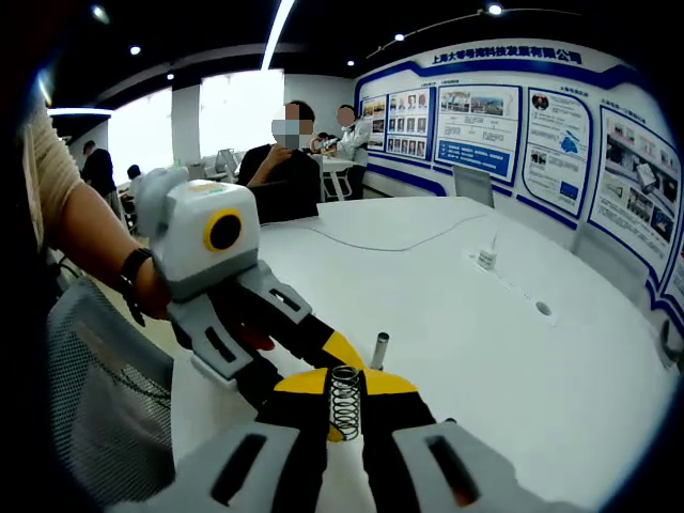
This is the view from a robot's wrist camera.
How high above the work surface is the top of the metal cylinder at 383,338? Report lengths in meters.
It reaches 0.057 metres.
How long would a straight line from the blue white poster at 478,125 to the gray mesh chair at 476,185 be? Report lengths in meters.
Approximately 1.125 metres.
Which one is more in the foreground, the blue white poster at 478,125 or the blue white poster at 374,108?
The blue white poster at 478,125 is in front.
